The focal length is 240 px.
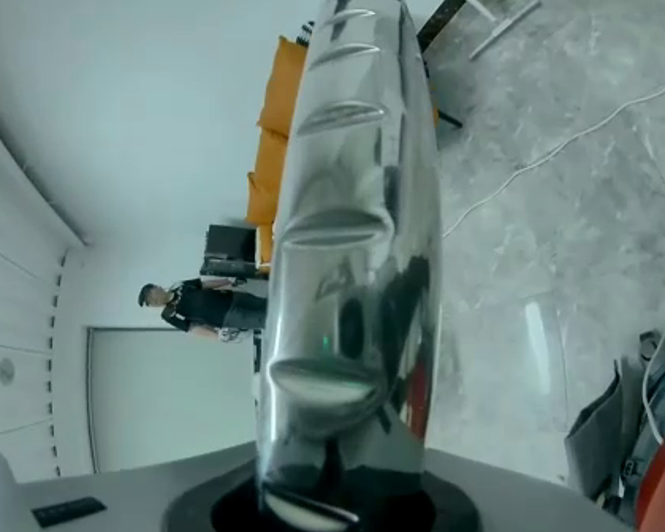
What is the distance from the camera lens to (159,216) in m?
2.19

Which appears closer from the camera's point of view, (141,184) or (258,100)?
(258,100)

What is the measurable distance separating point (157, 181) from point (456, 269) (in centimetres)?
227.8

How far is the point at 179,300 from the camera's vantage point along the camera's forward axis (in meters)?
1.90

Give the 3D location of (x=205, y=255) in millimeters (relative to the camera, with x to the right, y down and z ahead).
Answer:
(-1206, -132, 2158)

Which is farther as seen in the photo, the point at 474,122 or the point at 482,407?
the point at 474,122

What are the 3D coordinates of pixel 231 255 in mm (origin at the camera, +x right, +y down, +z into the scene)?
(-962, -121, 2241)

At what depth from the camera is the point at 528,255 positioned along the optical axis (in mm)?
644

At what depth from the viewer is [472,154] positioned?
2.867ft

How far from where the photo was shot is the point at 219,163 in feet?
5.75

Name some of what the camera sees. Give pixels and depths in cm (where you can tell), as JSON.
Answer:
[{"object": "white cable", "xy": [581, 130]}, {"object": "chrome wand", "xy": [347, 198]}, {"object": "person", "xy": [206, 303], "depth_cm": 195.9}]

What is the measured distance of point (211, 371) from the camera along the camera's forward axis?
2443 millimetres

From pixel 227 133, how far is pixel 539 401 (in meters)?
2.10

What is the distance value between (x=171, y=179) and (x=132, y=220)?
0.88m

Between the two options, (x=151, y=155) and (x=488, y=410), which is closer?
(x=488, y=410)

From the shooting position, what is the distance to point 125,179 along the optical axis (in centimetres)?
167.8

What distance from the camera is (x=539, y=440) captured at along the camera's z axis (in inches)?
18.15

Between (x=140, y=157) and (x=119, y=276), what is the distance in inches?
61.54
